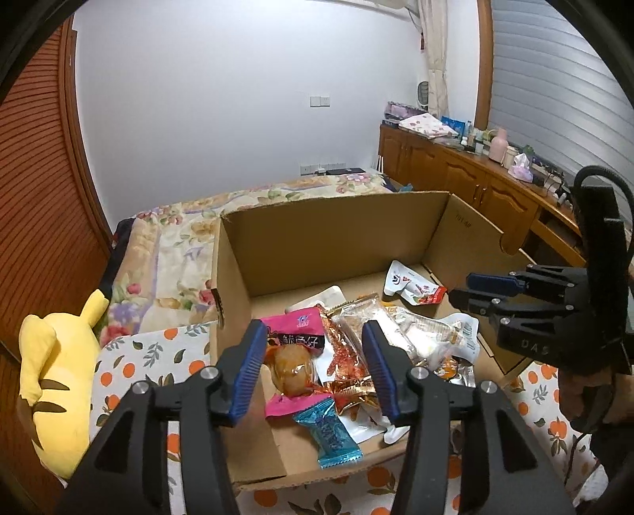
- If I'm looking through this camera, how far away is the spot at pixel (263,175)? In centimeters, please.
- 189.5 cm
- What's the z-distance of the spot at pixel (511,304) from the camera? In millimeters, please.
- 130 mm
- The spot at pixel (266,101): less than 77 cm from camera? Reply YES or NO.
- NO
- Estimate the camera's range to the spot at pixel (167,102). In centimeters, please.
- 121.1 cm
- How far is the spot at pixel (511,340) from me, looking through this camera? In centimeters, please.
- 10.5 cm
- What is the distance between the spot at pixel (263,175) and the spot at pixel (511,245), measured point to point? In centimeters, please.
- 186.5 cm
